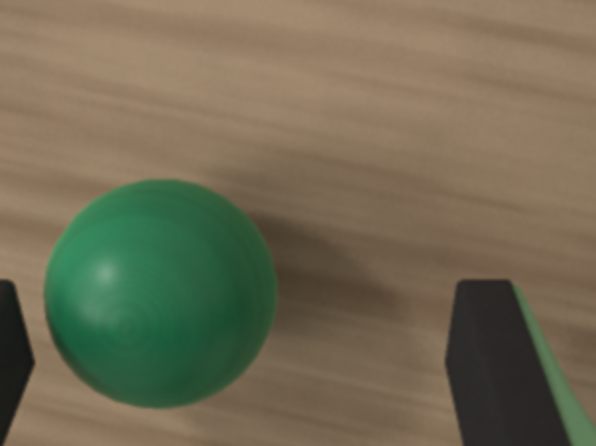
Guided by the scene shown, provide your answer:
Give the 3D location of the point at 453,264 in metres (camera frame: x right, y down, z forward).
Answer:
(0.032, 0.009, 0.159)

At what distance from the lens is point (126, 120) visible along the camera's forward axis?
0.162 metres

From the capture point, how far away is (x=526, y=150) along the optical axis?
15.3 cm

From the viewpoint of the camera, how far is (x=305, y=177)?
0.159 m

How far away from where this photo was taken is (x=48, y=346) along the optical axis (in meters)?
0.173

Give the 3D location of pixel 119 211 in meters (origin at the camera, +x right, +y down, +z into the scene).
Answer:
(-0.030, -0.002, 0.130)

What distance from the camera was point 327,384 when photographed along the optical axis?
16.6 centimetres

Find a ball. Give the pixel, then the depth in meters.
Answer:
(160, 293), 0.123 meters

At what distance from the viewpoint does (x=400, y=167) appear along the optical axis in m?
0.157

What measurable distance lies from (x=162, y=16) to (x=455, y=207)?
0.072 m

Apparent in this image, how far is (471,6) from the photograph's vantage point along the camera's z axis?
0.149m

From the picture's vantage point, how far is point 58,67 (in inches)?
6.36

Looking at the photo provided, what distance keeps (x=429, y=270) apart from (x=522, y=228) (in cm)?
2.0
